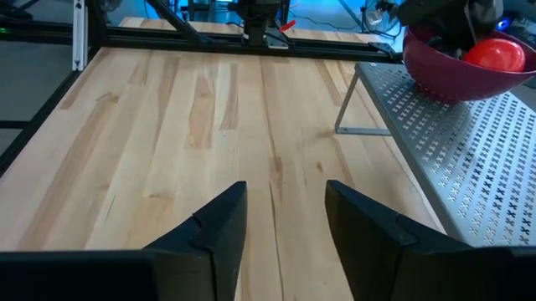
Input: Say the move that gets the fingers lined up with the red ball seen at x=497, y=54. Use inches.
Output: 9.3 inches right / 2.0 inches up
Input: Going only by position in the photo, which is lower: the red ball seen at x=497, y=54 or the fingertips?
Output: The fingertips
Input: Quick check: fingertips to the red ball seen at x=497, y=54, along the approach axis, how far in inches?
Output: Approx. 8.3 inches
